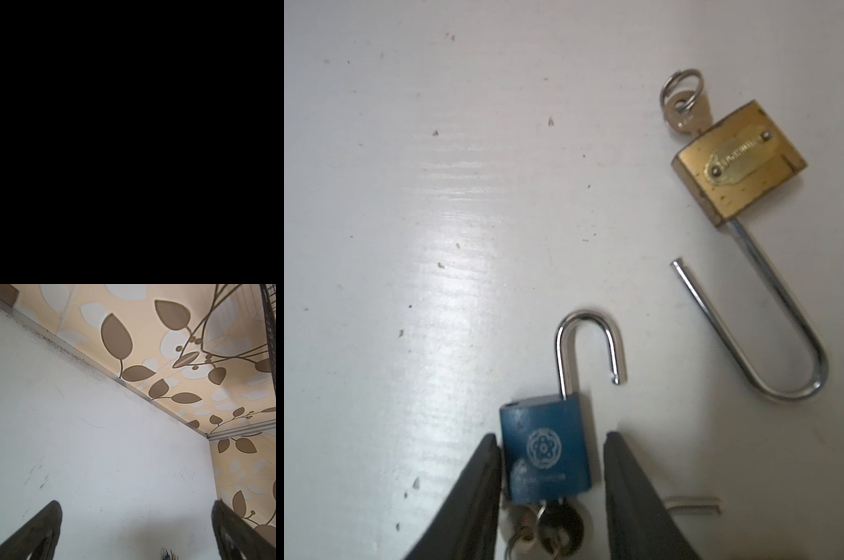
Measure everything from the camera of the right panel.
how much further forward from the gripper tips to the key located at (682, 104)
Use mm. 59 millimetres
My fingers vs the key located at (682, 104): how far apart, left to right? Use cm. Right by 4.6 centimetres
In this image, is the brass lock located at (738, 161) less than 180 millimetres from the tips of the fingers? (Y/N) Y
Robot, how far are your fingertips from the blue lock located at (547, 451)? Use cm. 0.5 centimetres
